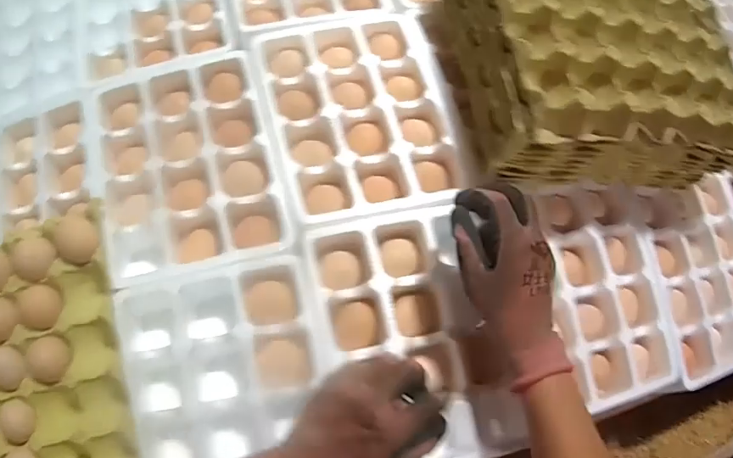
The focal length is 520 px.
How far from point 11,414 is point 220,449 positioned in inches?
8.10

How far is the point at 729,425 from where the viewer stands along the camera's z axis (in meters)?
0.597

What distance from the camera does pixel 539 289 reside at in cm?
38.8

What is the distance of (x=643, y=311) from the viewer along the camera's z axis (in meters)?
0.530

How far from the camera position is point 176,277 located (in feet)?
1.497

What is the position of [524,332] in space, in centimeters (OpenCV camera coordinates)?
(12.1, 7.5, 37.8)

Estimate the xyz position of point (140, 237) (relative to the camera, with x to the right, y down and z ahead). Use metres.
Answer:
(-0.234, 0.005, 0.508)

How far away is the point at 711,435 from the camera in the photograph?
57.9cm

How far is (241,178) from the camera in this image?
1.722 feet

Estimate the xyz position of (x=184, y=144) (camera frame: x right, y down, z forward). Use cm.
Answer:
(-20.1, -9.9, 56.0)

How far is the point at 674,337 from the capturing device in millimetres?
492

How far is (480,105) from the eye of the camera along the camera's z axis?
0.497 metres

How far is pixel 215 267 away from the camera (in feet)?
1.513
